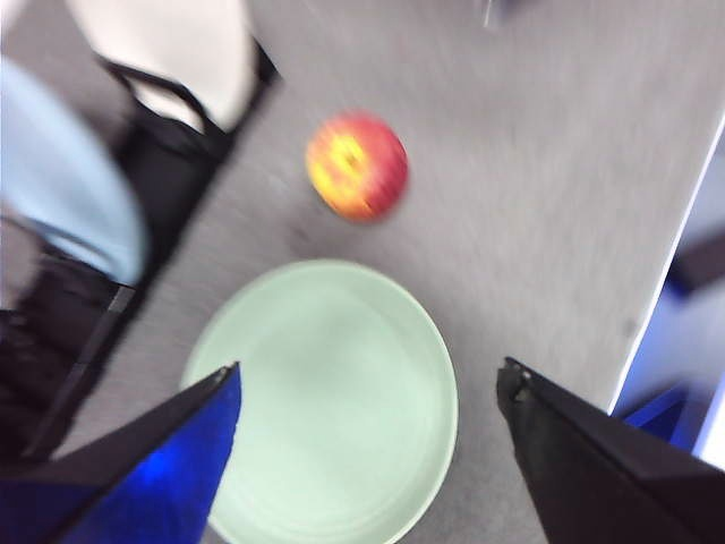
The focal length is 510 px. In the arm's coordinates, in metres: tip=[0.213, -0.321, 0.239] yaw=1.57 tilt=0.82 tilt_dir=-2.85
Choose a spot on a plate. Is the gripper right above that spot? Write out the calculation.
Plate: pixel (329, 397)
Where the gripper would land: (482, 453)
Gap right in the image: about -0.104 m
Gap up in the image: about 0.041 m
Image right, in the arm's axes = (cos(yaw), sin(yaw)) = (cos(1.57), sin(1.57)) = (0.001, 1.000)
Image up, in the arm's axes = (-sin(yaw), cos(yaw)) = (-1.000, 0.001)
Move = gap right * image right + gap up * image up = -0.104 * (0.001, 1.000) + 0.041 * (-1.000, 0.001) = (-0.041, -0.104) m
New position = tip + move = (0.213, -0.321) + (-0.041, -0.104) = (0.172, -0.425) m
Distance to move = sqrt((-0.041)^2 + (-0.104)^2) = 0.112 m
Lined up (within 0.02 m)? 0.112 >= 0.02, so no
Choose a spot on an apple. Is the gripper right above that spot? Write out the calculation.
Apple: pixel (357, 164)
Where the gripper would land: (482, 453)
Gap right in the image: about -0.058 m
Gap up in the image: about 0.186 m
Image right, in the arm's axes = (cos(yaw), sin(yaw)) = (cos(1.57), sin(1.57)) = (0.001, 1.000)
Image up, in the arm's axes = (-sin(yaw), cos(yaw)) = (-1.000, 0.001)
Move = gap right * image right + gap up * image up = -0.058 * (0.001, 1.000) + 0.186 * (-1.000, 0.001) = (-0.186, -0.058) m
New position = tip + move = (0.213, -0.321) + (-0.186, -0.058) = (0.027, -0.379) m
Distance to move = sqrt((-0.186)^2 + (-0.058)^2) = 0.195 m
Lined up (within 0.02 m)? 0.195 >= 0.02, so no
